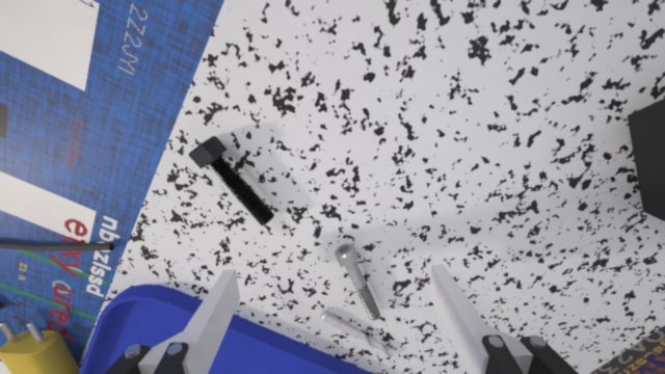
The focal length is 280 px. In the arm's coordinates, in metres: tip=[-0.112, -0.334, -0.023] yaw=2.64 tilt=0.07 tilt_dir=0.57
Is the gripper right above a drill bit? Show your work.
Drill bit: pixel (354, 332)
Spot straight below the gripper: (334, 256)
Gap right in the picture ≈ 0.013 m
Gap up in the picture ≈ -0.059 m
Picture right, in the arm's axes = (cos(yaw), sin(yaw)) = (cos(2.64), sin(2.64)) = (-0.877, 0.481)
Picture up, in the arm's axes = (-sin(yaw), cos(yaw)) = (-0.481, -0.877)
Move = gap right · picture right + gap up · picture up = 0.013 · (-0.877, 0.481) + (-0.059) · (-0.481, -0.877) = (0.017, 0.058) m
Target = tip + move = (-0.112, -0.334) + (0.017, 0.058) = (-0.095, -0.276) m
Distance to move = √(0.017² + 0.058²) = 0.060 m
Lined up (within 0.02 m)? 0.060 ≥ 0.02, so no
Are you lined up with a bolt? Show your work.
Bolt: pixel (357, 278)
Spot straight below the gripper: (334, 256)
Gap right in the picture ≈ 0.014 m
Gap up in the picture ≈ -0.008 m
Picture right, in the arm's axes = (cos(yaw), sin(yaw)) = (cos(2.64), sin(2.64)) = (-0.877, 0.481)
Picture up, in the arm's axes = (-sin(yaw), cos(yaw)) = (-0.481, -0.877)
Move = gap right · picture right + gap up · picture up = 0.014 · (-0.877, 0.481) + (-0.008) · (-0.481, -0.877) = (-0.008, 0.014) m
Target = tip + move = (-0.112, -0.334) + (-0.008, 0.014) = (-0.120, -0.320) m
Distance to move = √((-0.008)² + 0.014²) = 0.016 m
Lined up (within 0.02 m)? 0.016 < 0.02, so yes
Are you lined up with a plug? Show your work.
Plug: pixel (35, 351)
Spot straight below the gripper: (334, 256)
Gap right in the picture ≈ -0.199 m
Gap up in the picture ≈ -0.063 m
Picture right, in the arm's axes = (cos(yaw), sin(yaw)) = (cos(2.64), sin(2.64)) = (-0.877, 0.481)
Picture up, in the arm's axes = (-sin(yaw), cos(yaw)) = (-0.481, -0.877)
Move = gap right · picture right + gap up · picture up = -0.199 · (-0.877, 0.481) + (-0.063) · (-0.481, -0.877) = (0.205, -0.040) m
Target = tip + move = (-0.112, -0.334) + (0.205, -0.040) = (0.093, -0.374) m
Distance to move = √(0.205² + (-0.040)²) = 0.209 m
Lined up (within 0.02 m)? 0.209 ≥ 0.02, so no
